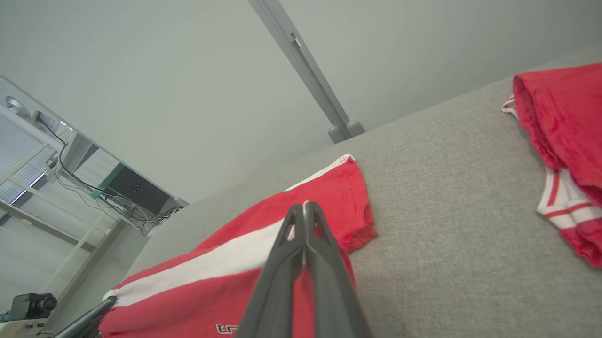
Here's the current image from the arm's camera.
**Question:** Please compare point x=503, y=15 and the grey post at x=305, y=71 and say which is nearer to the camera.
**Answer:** Point x=503, y=15

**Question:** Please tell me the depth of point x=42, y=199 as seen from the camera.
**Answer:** 220.1 centimeters

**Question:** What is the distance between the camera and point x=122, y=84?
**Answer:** 74.5 centimeters

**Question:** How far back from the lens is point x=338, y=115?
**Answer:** 68.4 centimeters

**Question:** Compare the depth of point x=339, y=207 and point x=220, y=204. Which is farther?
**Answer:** Point x=220, y=204

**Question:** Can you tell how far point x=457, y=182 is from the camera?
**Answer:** 21.3 centimeters

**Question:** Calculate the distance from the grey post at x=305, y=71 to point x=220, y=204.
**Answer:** 40.3 centimeters

